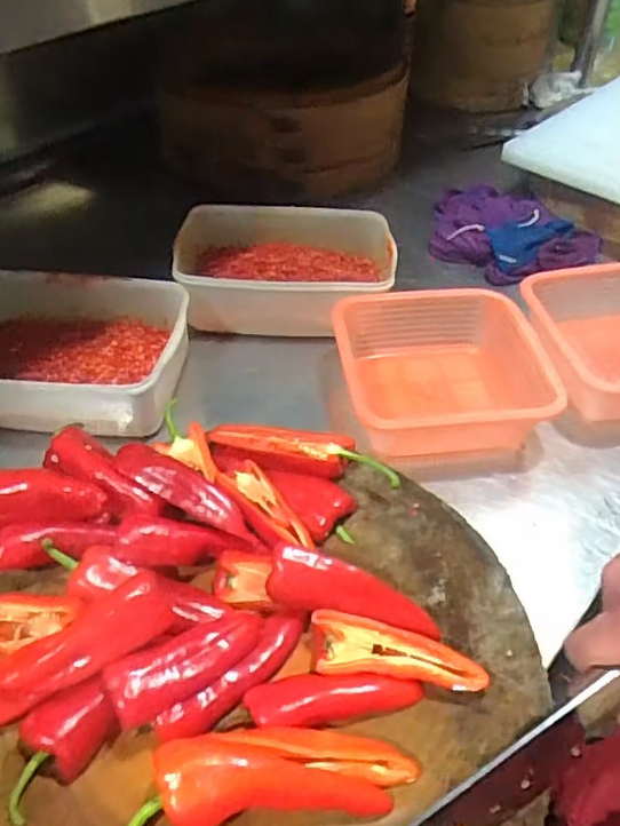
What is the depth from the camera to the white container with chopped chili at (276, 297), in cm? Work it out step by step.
Edge pixels: (172, 268), (396, 275)
True span across the line of sight ≈ 28.3 cm
Span in the image = √((396 − 172)² + (275 − 268)²) = 224 px
Focal length ≈ 660 px
Distance from the camera = focal length × true span / span in the image = 660 × 28.3 / 224 = 83.4 cm
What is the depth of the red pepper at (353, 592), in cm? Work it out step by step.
Edge pixels: (267, 584), (435, 622)
True span across the line of sight ≈ 12.4 cm
Span in the image = √((435 − 267)² + (622 − 584)²) = 172 px
Distance from the camera = focal length × true span / span in the image = 660 × 12.4 / 172 = 47.6 cm
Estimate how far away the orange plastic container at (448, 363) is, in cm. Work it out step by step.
Edge pixels: (343, 375), (558, 375)
True span across the line of sight ≈ 23.1 cm
Span in the image = 558 − 343 = 215 px
Distance from the camera = focal length × true span / span in the image = 660 × 23.1 / 215 = 70.9 cm
